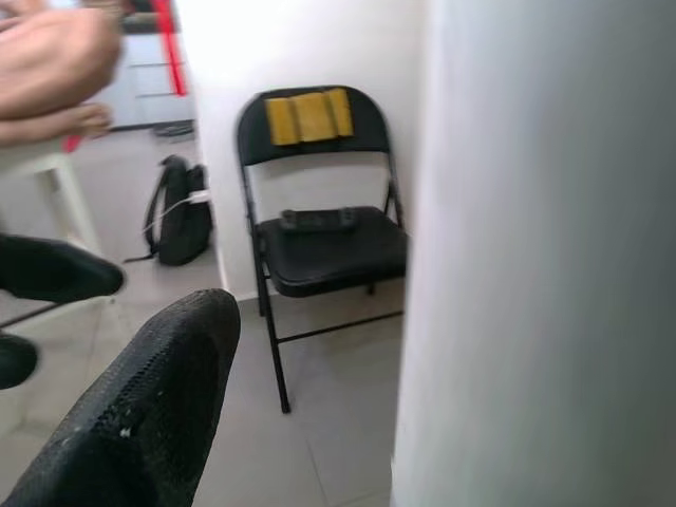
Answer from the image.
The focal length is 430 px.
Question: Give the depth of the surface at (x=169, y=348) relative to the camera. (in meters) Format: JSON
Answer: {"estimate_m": 0.071}

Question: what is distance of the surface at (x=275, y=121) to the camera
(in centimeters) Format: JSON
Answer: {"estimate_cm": 104.0}

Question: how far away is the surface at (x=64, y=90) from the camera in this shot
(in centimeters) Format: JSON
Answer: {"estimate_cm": 85.0}

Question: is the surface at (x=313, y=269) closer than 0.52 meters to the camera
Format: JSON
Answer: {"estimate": false}

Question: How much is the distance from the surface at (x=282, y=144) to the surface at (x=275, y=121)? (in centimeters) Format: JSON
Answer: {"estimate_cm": 5.6}

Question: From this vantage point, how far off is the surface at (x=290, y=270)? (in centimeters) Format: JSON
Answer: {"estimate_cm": 94.8}

